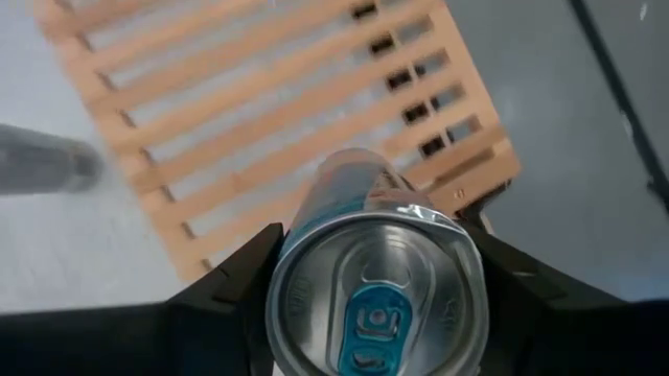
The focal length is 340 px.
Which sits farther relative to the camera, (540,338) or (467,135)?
(467,135)

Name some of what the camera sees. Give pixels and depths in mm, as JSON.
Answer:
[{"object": "silver-and-blue canned beverage", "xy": [377, 277], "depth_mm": 78}]

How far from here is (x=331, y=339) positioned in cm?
7.9

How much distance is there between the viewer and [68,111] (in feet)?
1.184

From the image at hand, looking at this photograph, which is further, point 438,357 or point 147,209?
point 147,209

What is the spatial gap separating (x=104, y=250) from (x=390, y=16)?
1.216 ft

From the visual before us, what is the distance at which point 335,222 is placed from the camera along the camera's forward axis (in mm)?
77

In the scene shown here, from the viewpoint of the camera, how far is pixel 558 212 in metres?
1.418

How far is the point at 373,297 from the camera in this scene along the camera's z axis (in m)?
0.076

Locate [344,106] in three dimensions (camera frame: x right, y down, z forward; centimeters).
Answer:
(0.8, -5.7, 23.7)

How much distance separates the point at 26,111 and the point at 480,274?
1.523ft

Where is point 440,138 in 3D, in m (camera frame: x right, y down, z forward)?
(0.079, -0.036, 0.249)

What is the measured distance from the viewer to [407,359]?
0.081 metres

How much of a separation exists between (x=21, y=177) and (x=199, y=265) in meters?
0.162

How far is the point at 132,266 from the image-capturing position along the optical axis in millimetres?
371

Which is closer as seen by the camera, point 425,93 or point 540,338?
point 540,338

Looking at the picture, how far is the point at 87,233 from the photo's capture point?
36.4 centimetres

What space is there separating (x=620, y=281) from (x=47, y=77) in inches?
78.41
